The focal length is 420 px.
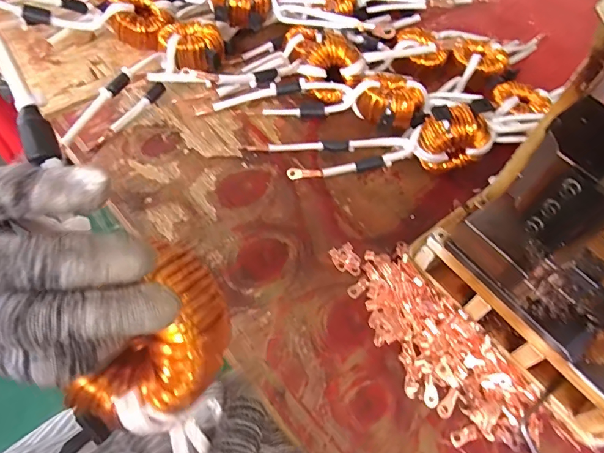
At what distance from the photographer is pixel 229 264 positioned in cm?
41.2

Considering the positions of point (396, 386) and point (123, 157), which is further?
point (123, 157)

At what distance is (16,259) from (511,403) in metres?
0.379

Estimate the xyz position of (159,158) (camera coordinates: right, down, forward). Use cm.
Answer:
(-16.1, -7.6, 47.7)

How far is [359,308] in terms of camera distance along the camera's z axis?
0.402m

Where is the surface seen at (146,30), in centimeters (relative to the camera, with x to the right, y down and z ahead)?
(-19.9, -25.0, 54.1)

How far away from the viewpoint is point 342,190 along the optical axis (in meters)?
0.482

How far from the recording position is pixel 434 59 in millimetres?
568

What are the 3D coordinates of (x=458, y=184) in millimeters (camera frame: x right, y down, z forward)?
(183, -49, 495)

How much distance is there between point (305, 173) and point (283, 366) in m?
0.208

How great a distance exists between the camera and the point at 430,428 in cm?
34.8

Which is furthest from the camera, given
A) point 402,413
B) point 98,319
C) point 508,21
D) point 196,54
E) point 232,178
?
point 508,21

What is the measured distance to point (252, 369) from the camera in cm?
35.7

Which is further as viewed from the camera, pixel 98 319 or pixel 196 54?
pixel 196 54

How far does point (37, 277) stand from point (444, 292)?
1.168 ft

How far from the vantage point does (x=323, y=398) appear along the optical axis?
0.352 meters

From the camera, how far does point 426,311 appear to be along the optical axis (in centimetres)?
39.7

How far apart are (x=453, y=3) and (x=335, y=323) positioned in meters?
0.553

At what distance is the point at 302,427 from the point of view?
0.339 meters

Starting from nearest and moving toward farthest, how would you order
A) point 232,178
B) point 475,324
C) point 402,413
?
point 402,413
point 475,324
point 232,178

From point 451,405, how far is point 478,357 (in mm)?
53

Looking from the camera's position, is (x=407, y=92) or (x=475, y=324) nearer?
(x=475, y=324)

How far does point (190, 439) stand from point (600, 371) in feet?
1.042
